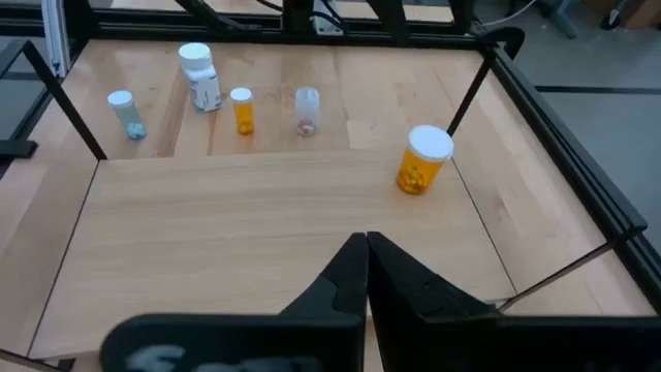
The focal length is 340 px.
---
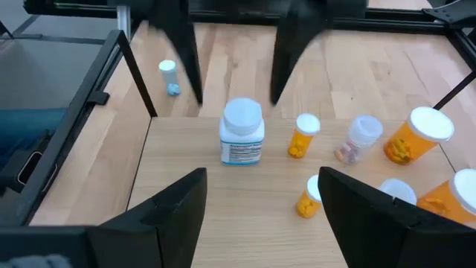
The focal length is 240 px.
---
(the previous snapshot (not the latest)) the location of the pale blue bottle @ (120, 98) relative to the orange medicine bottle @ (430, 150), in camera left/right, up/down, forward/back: 35.0 centimetres left, 7.2 centimetres up and 7.8 centimetres forward
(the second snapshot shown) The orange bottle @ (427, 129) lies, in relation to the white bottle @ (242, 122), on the right side of it in the image.
